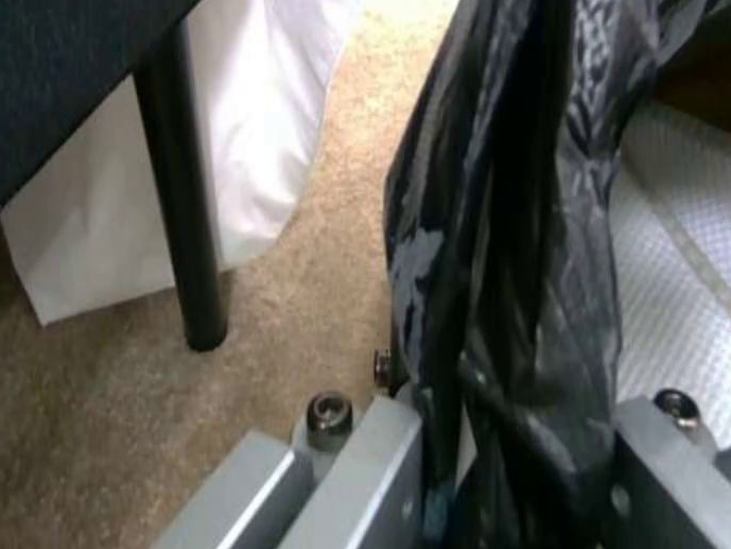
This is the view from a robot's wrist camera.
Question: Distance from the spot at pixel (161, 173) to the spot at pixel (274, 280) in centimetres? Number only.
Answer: 12.4

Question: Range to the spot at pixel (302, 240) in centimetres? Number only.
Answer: 39.4

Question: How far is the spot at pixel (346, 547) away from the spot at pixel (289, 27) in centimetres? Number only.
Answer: 20.0

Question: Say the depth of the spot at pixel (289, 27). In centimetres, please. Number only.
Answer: 23.3

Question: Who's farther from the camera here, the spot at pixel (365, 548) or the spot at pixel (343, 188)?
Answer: spot at pixel (343, 188)

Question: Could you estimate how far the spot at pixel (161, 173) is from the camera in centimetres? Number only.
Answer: 26.2

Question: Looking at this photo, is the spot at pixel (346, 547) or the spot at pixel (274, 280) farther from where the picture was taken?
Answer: spot at pixel (274, 280)

